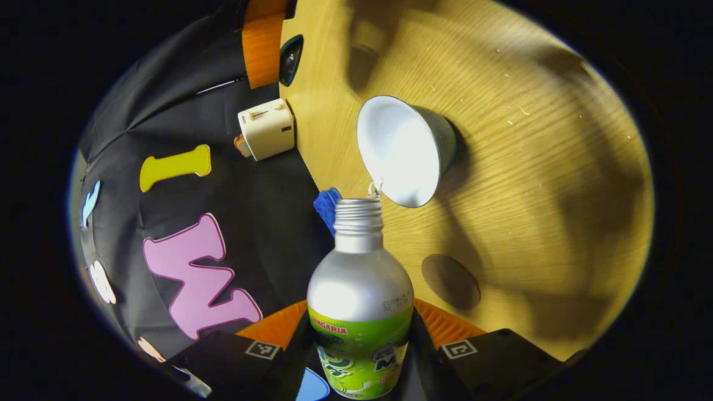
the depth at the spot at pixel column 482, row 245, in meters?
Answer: The spot at pixel column 482, row 245 sits about 0.150 m away.
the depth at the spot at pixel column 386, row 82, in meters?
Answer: The spot at pixel column 386, row 82 sits about 0.166 m away.
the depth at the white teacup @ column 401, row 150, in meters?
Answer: The white teacup @ column 401, row 150 sits about 0.143 m away.
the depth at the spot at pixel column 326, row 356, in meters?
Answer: The spot at pixel column 326, row 356 sits about 0.086 m away.
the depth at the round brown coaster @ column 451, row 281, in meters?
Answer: The round brown coaster @ column 451, row 281 sits about 0.211 m away.
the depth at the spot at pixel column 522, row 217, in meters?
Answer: The spot at pixel column 522, row 217 sits about 0.104 m away.
